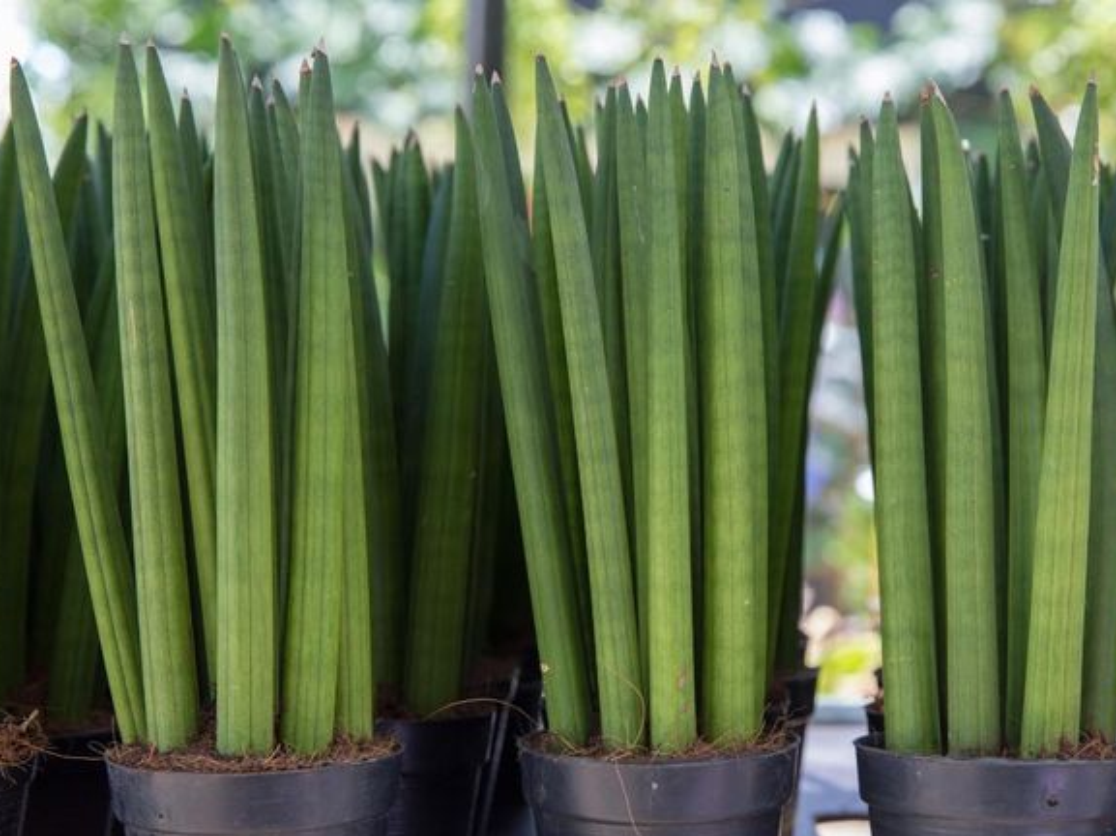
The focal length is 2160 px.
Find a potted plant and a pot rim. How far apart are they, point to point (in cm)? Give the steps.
Potted plant: at (993, 486), depth ≈ 97.4 cm
Pot rim: at (262, 775), depth ≈ 90.2 cm
Difference in the image plane ≈ 34.0 cm
Depth difference = 97.4 − 90.2 = 7.2 cm
Distance = √(difference in the image plane² + depth difference²) = √(34.0² + 7.2²) = 34.8 cm
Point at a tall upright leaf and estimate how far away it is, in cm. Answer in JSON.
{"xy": [244, 434], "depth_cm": 91.6}
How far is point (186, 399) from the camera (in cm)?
95.2
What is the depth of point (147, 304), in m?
0.938
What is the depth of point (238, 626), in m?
0.920
